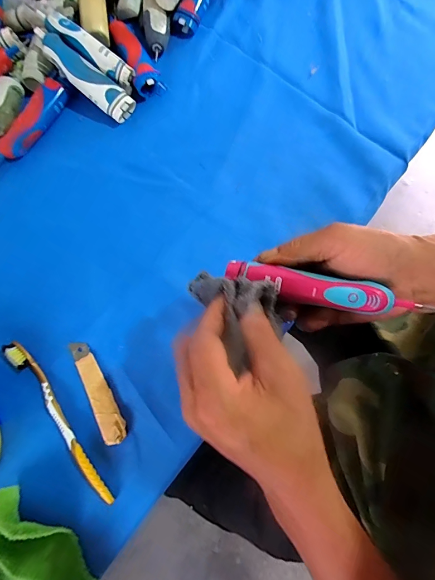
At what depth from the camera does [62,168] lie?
0.409 meters

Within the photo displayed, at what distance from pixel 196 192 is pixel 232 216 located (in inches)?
2.05

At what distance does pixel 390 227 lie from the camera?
1047 millimetres

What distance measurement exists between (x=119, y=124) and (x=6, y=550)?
456 mm

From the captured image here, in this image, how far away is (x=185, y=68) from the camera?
1.464 feet

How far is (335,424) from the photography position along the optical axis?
36.3 cm

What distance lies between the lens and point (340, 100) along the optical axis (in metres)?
0.417

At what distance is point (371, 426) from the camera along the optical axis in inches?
13.23

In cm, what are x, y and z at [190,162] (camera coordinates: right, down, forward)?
(-3.3, -15.4, 40.8)

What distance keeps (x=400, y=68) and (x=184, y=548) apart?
41.26 inches

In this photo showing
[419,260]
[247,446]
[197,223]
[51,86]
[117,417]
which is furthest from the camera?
[51,86]

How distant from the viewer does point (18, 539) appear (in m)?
0.285

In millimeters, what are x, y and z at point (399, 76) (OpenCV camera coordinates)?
(231, -271, 431)

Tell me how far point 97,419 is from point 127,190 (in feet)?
0.826

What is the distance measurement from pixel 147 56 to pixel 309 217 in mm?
298

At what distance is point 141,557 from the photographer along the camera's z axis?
2.722ft

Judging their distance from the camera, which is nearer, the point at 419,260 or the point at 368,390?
the point at 419,260

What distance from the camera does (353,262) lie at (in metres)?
0.255

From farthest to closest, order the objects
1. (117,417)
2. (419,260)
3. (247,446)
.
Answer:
(117,417)
(419,260)
(247,446)

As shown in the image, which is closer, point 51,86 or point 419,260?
point 419,260

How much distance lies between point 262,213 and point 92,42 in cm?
29.5

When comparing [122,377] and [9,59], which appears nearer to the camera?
[122,377]

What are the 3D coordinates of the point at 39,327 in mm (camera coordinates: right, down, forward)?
(-191, 40, 364)
